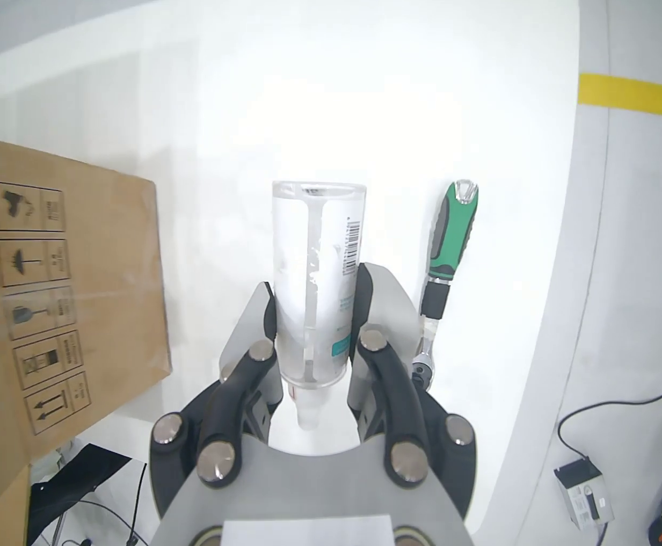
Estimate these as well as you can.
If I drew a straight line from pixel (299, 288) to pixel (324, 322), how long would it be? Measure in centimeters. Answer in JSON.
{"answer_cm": 1.7}
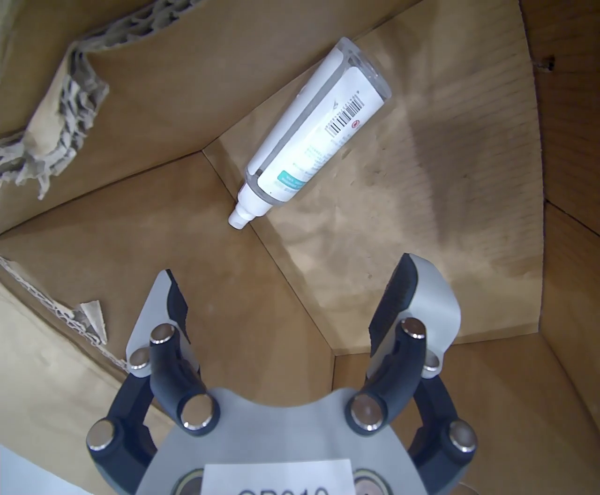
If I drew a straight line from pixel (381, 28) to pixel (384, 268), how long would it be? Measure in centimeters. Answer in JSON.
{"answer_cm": 17.5}
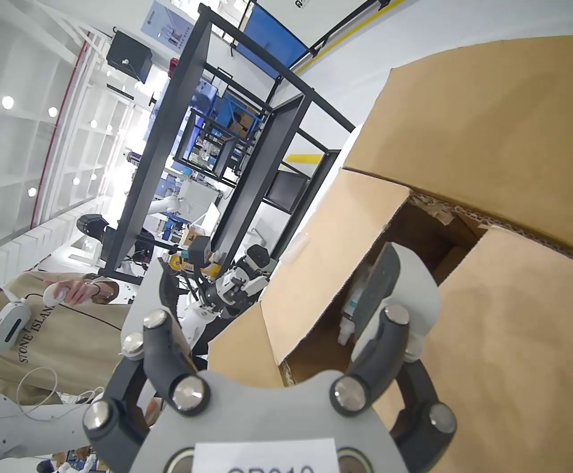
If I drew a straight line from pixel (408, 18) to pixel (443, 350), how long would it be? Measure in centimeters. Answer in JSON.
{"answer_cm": 246.4}
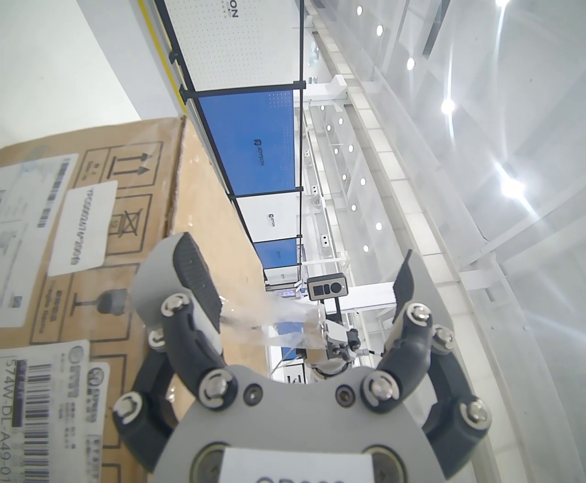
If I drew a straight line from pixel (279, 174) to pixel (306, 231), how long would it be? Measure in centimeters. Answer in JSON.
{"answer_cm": 384.9}
